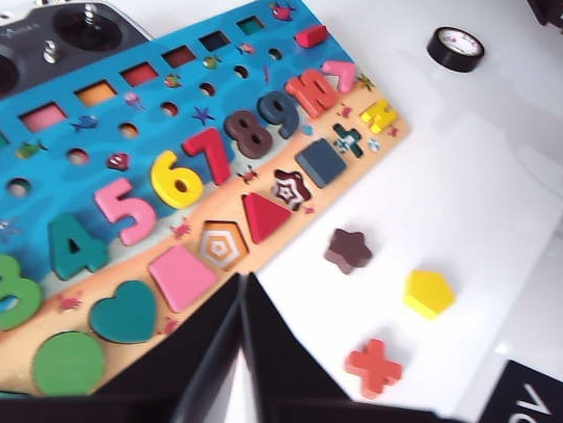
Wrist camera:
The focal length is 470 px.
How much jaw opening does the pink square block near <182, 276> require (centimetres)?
3 cm
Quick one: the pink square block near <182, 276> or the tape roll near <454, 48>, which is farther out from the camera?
the tape roll
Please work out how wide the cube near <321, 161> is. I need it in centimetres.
4 cm
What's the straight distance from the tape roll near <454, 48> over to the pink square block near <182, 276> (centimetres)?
50 cm
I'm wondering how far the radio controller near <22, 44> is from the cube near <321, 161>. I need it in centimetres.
25 cm
